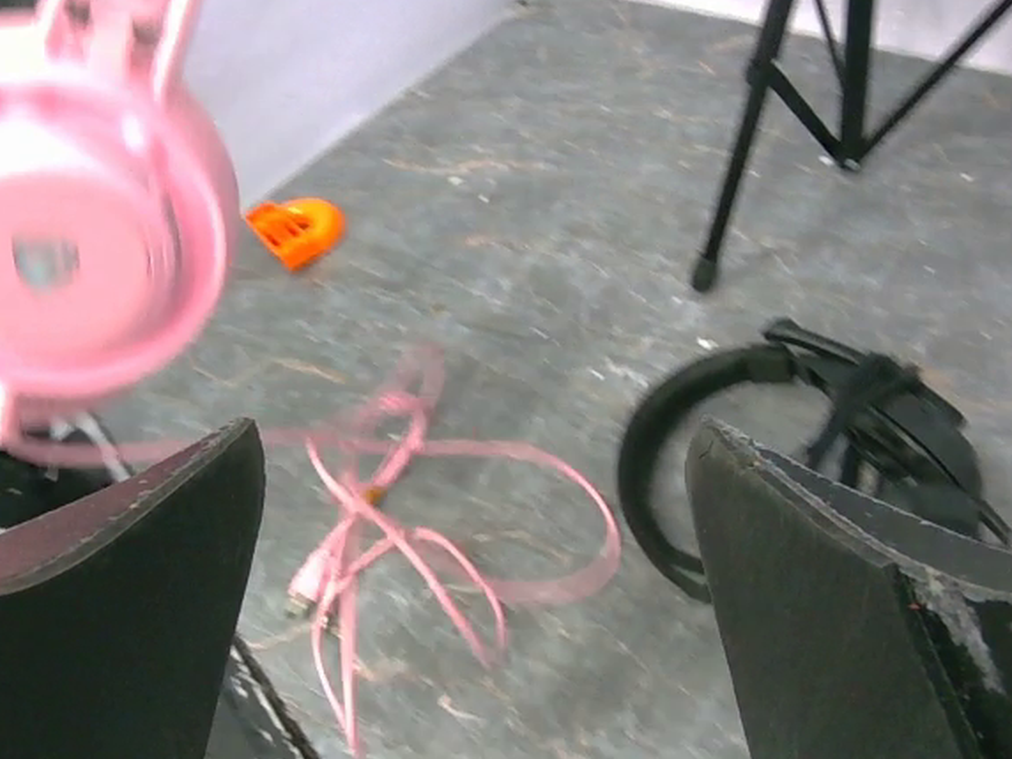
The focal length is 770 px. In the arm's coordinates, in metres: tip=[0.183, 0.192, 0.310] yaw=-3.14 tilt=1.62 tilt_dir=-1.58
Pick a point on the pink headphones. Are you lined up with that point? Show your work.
Pink headphones: pixel (25, 252)
Going straight down, the gripper lands: below the image
Error right in the image ≈ -0.123 m
Error up in the image ≈ 0.070 m
Image right, in the arm's axes = (cos(yaw), sin(yaw)) = (cos(-3.14), sin(-3.14)) = (-1.000, -0.002)
Image up, in the arm's axes = (-sin(yaw), cos(yaw)) = (0.002, -1.000)
Move = error right · image right + error up · image up = -0.123 · (-1.000, -0.002) + 0.070 · (0.002, -1.000) = (0.123, -0.070) m
New position = tip + move = (0.183, 0.192) + (0.123, -0.070) = (0.306, 0.122) m
Distance to move = √(0.123² + (-0.070)²) = 0.142 m
Lined up (within 0.02 m)? 0.142 ≥ 0.02, so no
